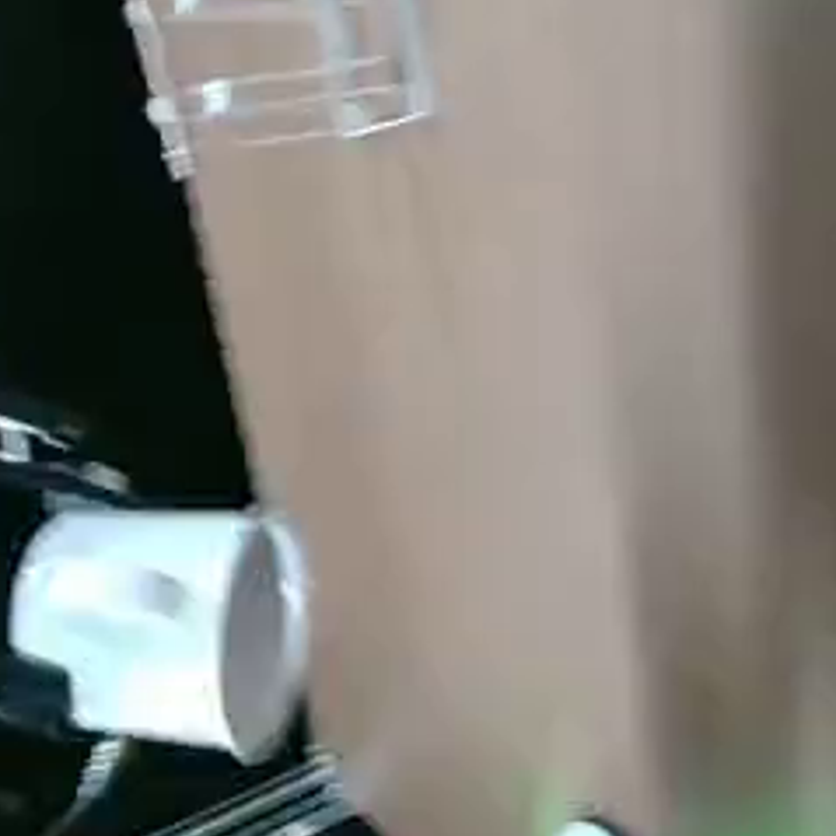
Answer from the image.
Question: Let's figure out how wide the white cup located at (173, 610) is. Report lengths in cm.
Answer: approximately 8.0 cm

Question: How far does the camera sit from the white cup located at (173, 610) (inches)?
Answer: approximately 14.2 in

